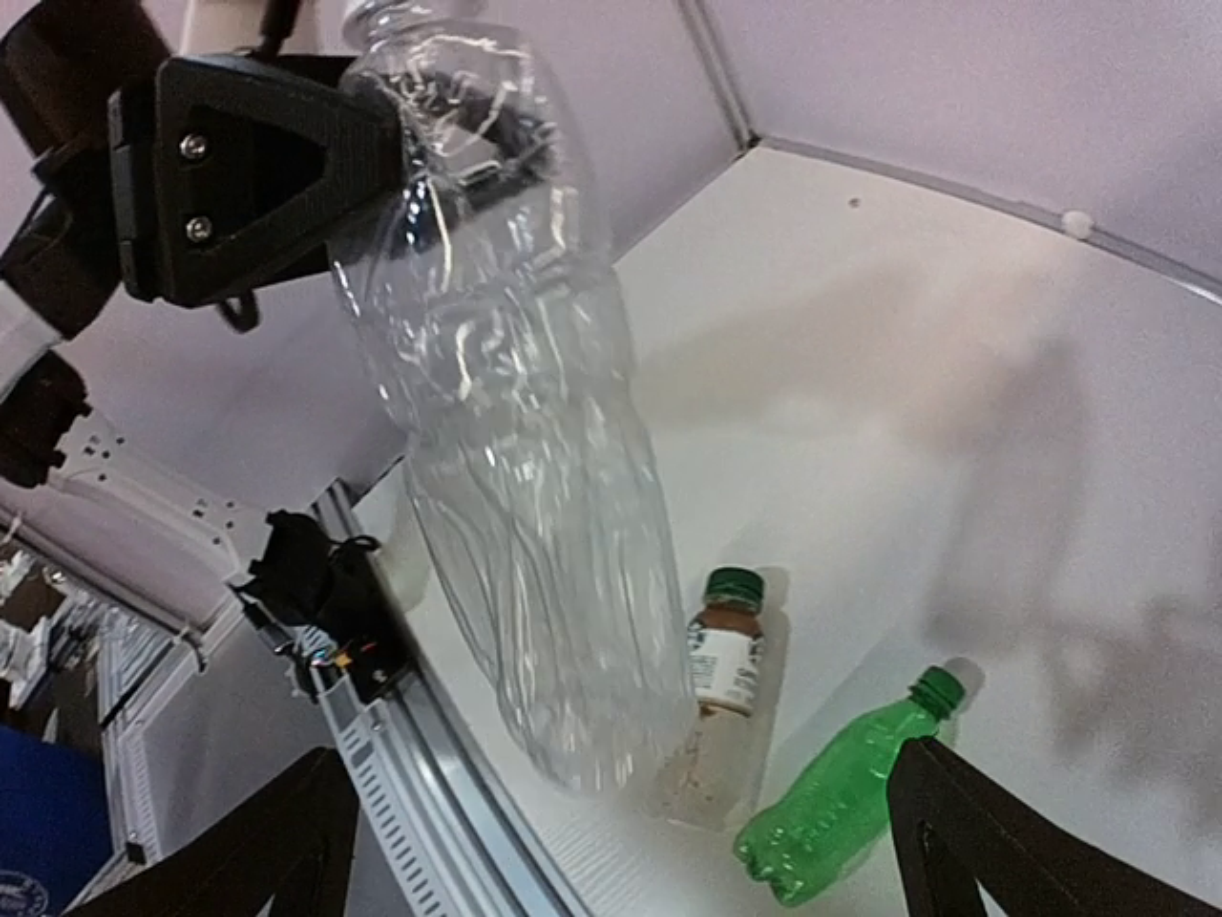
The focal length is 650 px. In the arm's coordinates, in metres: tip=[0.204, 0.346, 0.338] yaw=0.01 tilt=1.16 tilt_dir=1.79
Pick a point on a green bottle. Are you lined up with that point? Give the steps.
Green bottle: at (795, 849)
Spot straight below the gripper: (841, 850)
Error right in the picture ≈ -0.025 m
Error up in the picture ≈ 0.004 m
Picture right, in the arm's axes = (cos(yaw), sin(yaw)) = (cos(0.01), sin(0.01)) = (1.000, 0.010)
Picture up, in the arm's axes = (-sin(yaw), cos(yaw)) = (-0.010, 1.000)
Move = error right · picture right + error up · picture up = -0.025 · (1.000, 0.010) + 0.004 · (-0.010, 1.000) = (-0.025, 0.004) m
New position = tip + move = (0.204, 0.346) + (-0.025, 0.004) = (0.179, 0.350) m
Distance to move = √((-0.025)² + 0.004²) = 0.025 m
Lined up (within 0.02 m)? 0.025 ≥ 0.02, so no
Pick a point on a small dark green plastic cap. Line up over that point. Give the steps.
Small dark green plastic cap: at (732, 583)
Spot straight below the gripper: (841, 850)
Error right in the picture ≈ -0.047 m
Error up in the picture ≈ 0.181 m
Picture right, in the arm's axes = (cos(yaw), sin(yaw)) = (cos(0.01), sin(0.01)) = (1.000, 0.010)
Picture up, in the arm's axes = (-sin(yaw), cos(yaw)) = (-0.010, 1.000)
Move = error right · picture right + error up · picture up = -0.047 · (1.000, 0.010) + 0.181 · (-0.010, 1.000) = (-0.049, 0.181) m
New position = tip + move = (0.204, 0.346) + (-0.049, 0.181) = (0.155, 0.527) m
Distance to move = √((-0.049)² + 0.181²) = 0.188 m
Lined up before moving (within 0.02 m)? 0.188 ≥ 0.02, so no
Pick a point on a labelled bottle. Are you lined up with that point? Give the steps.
Labelled bottle: at (701, 784)
Spot straight below the gripper: (841, 850)
Error right in the picture ≈ -0.076 m
Error up in the picture ≈ 0.051 m
Picture right, in the arm's axes = (cos(yaw), sin(yaw)) = (cos(0.01), sin(0.01)) = (1.000, 0.010)
Picture up, in the arm's axes = (-sin(yaw), cos(yaw)) = (-0.010, 1.000)
Move = error right · picture right + error up · picture up = -0.076 · (1.000, 0.010) + 0.051 · (-0.010, 1.000) = (-0.077, 0.050) m
New position = tip + move = (0.204, 0.346) + (-0.077, 0.050) = (0.127, 0.396) m
Distance to move = √((-0.077)² + 0.050²) = 0.092 m
Lined up (within 0.02 m)? 0.092 ≥ 0.02, so no
